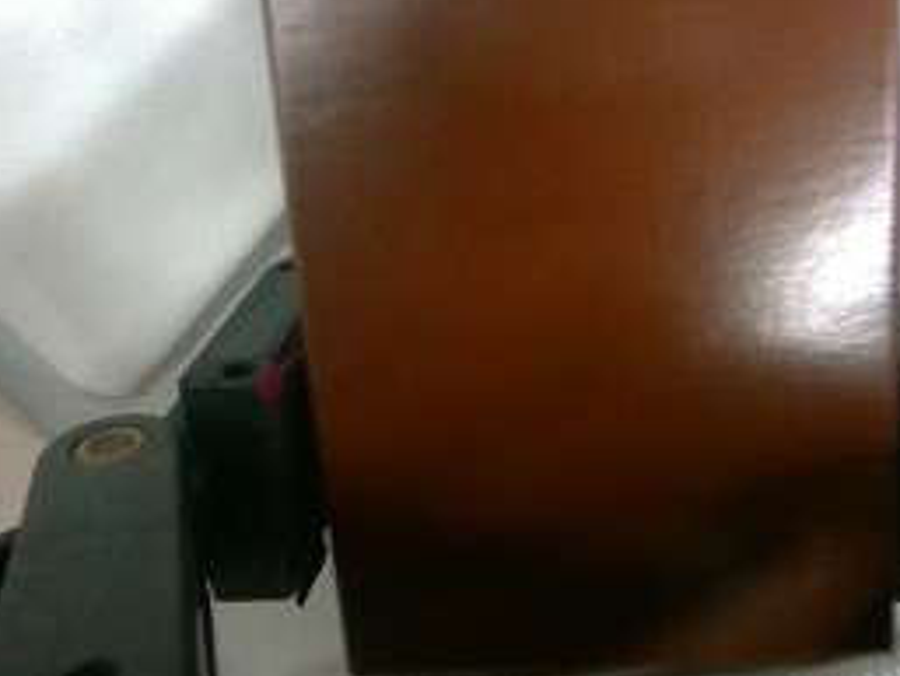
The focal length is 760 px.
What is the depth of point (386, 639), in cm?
7.3
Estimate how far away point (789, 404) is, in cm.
6.8
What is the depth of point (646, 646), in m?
0.07
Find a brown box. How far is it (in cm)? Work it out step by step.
Location: (590, 250)
Edge pixels: (302, 267), (898, 267)
Apparent size = 898 - 302 = 596 px
True size ≈ 5.2 cm
Depth = focal length * true size / apparent size = 760 * 5.2 / 596 = 6.6 cm
